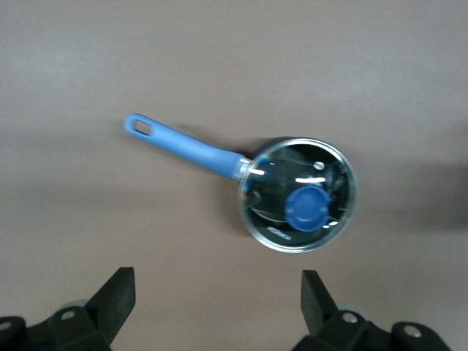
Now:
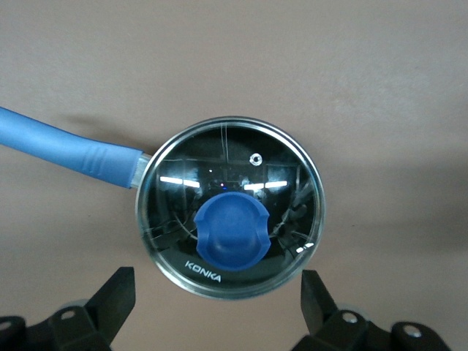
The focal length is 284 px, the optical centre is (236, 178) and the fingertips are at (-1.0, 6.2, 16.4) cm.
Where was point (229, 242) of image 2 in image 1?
[305, 214]
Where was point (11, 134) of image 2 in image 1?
[172, 143]
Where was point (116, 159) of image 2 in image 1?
[228, 160]
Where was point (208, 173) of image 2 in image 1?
[288, 173]
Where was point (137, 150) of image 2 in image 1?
[238, 153]
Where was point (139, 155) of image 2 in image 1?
[239, 157]
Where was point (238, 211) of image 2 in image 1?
[312, 197]
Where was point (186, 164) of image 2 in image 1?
[274, 166]
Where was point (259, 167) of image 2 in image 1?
[321, 170]
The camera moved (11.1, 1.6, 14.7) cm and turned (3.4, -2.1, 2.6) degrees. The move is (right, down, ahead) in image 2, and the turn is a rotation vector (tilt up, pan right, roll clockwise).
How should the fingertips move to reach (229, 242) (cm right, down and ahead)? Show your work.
Same point in image 1: (305, 214)
Lens distortion: small
Without the rotation = (305, 214) rotated by (-3.4, 2.1, -2.6) degrees = (319, 228)
Disparity in x = 319 - 229 = 90 px
Pixels from centre = 319 - 236 = 83 px
Depth = (focal length * move right - pixels from centre * move ahead) / disparity = (284 * 11.1 - 83 * 14.7) / 90 = (3152.4 - 1220.1) / 90 = 1932.3 / 90 = 21.5 cm
Right of the camera = (x - centre x) * depth / focal length = (229 - 236) * 21.5 / 284 = -0.5 cm
Down from the camera = (y - centre y) * depth / focal length = (242 - 178) * 21.5 / 284 = 4.8 cm
From the fingertips = (right, down, depth) - fingertips = (-0.5, 4.8, 21.5) - (-1.0, 6.2, 16.4) = (0.5, -1.4, 5.1) cm
Between the fingers? no
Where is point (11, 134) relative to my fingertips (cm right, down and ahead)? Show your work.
Same point in image 1: (172, 143)
Lens distortion: small
Without the rotation = (172, 143) rotated by (-3.4, 2.1, -2.6) degrees = (182, 163)
Disparity in x = 182 - 11 = 171 px
Pixels from centre = 182 - 236 = -54 px
Depth = (focal length * move right - pixels from centre * move ahead) / disparity = (284 * 11.1 - (-54) * 14.7) / 171 = (3152.4 - (-793.8)) / 171 = 3946.2 / 171 = 23.1 cm
Right of the camera: about -18.5 cm
Down from the camera: about -3.6 cm
From the fingertips = (right, down, depth) - fingertips = (-18.5, -3.6, 23.1) - (-1.0, 6.2, 16.4) = (-17.5, -9.8, 6.7) cm
Between the fingers? no
